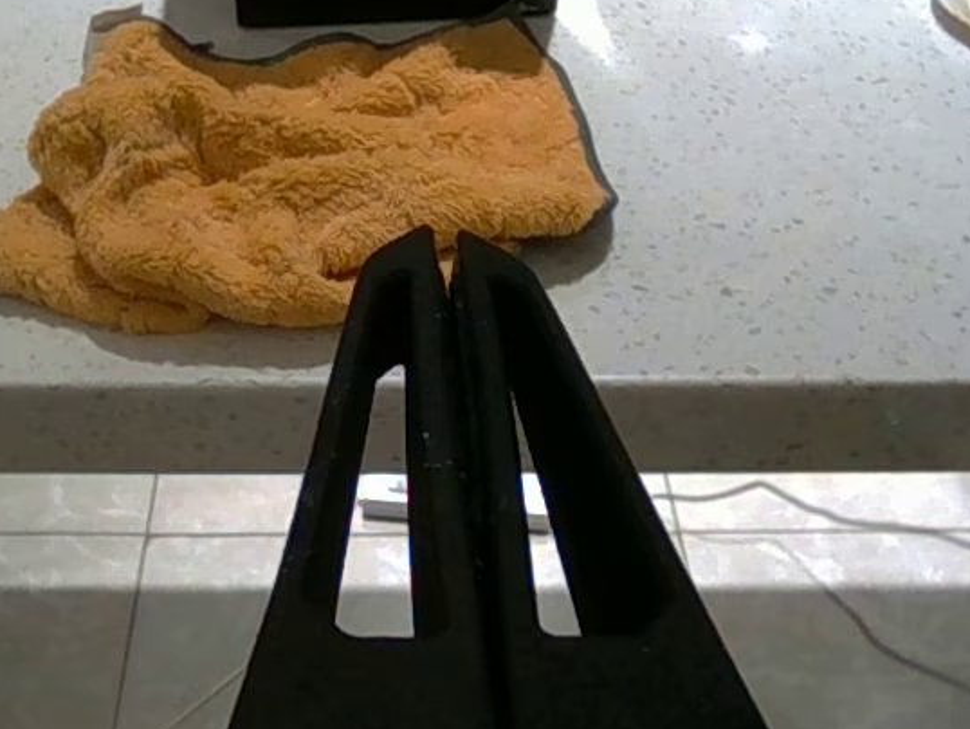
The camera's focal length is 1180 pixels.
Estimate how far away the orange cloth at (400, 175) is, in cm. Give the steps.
True size ≈ 18.4 cm
Opposite edges: (38, 175), (599, 175)
Size in pixels = 599 - 38 = 561 px
Depth = focal length · true size / size in pixels = 1180 · 18.4 / 561 = 38.7 cm
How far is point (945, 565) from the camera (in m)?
1.389
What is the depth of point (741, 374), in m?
0.330
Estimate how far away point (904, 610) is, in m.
1.353
